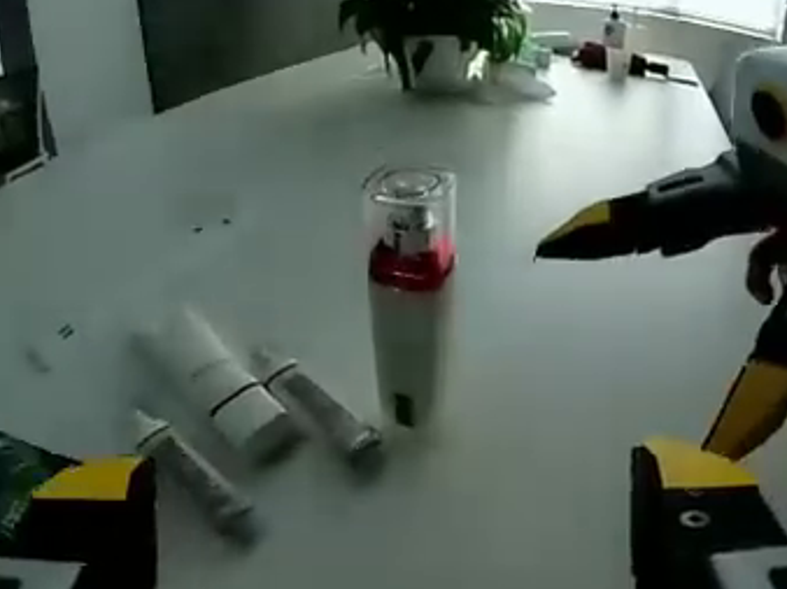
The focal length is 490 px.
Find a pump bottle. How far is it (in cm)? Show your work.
Position in the image: (408, 294)
Endpoints: (369, 297), (448, 297)
Size in pixels = 448 - 369 = 79 px
Actual size ≈ 3.9 cm
Depth = focal length · actual size / size in pixels = 490 · 3.9 / 79 = 24.2 cm
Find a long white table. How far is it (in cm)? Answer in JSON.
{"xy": [573, 557], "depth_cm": 20.5}
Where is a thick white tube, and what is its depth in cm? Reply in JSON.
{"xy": [206, 375], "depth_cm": 30.3}
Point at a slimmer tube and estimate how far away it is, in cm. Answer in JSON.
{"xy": [320, 406], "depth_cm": 28.0}
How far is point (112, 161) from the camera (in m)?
0.76
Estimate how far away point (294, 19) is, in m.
2.79
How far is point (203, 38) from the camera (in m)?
3.12
